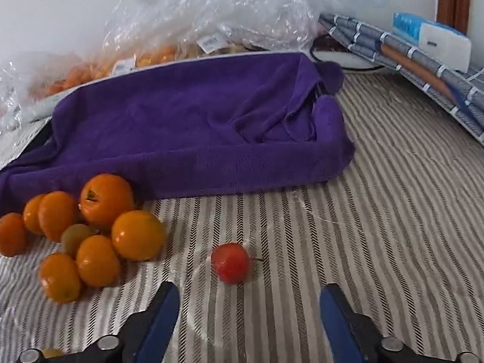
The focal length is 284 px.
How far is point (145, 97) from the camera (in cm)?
33.0
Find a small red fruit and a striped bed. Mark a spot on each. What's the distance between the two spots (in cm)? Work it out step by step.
Small red fruit: pixel (230, 262), depth ≈ 15.3 cm
Striped bed: pixel (427, 270), depth ≈ 15.0 cm
Difference across the image ≈ 12.3 cm
Depth difference = 15.3 − 15.0 = 0.3 cm
Straight-line distance = √(difference across the image² + depth difference²) = √(12.3² + 0.3²) = 12.3 cm
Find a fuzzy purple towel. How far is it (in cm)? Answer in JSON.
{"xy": [197, 133], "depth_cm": 25.6}
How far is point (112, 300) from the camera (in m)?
0.16
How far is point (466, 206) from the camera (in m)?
0.18
